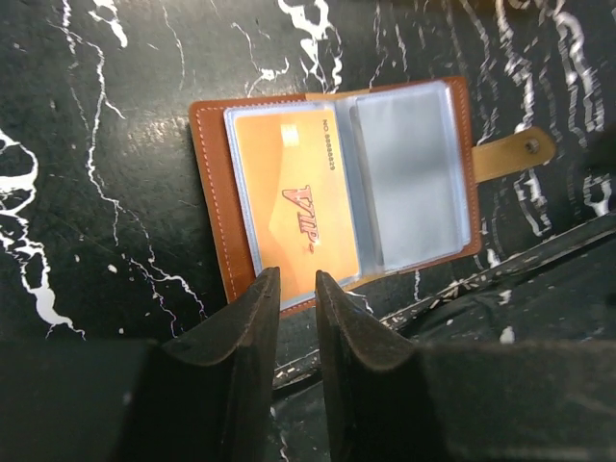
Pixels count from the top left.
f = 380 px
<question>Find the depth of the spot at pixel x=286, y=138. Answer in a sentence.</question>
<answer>In camera coordinates, the spot at pixel x=286, y=138 has a depth of 17.4 centimeters.</answer>
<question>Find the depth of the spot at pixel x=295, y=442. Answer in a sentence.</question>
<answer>In camera coordinates, the spot at pixel x=295, y=442 has a depth of 21.5 centimeters.</answer>
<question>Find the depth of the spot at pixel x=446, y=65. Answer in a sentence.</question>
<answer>In camera coordinates, the spot at pixel x=446, y=65 has a depth of 22.1 centimeters.</answer>
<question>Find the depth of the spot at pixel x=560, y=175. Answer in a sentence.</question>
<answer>In camera coordinates, the spot at pixel x=560, y=175 has a depth of 25.8 centimeters.</answer>
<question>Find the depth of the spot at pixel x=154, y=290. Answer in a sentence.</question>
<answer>In camera coordinates, the spot at pixel x=154, y=290 has a depth of 18.1 centimeters.</answer>
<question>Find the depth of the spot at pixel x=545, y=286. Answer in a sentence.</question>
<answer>In camera coordinates, the spot at pixel x=545, y=286 has a depth of 26.8 centimeters.</answer>
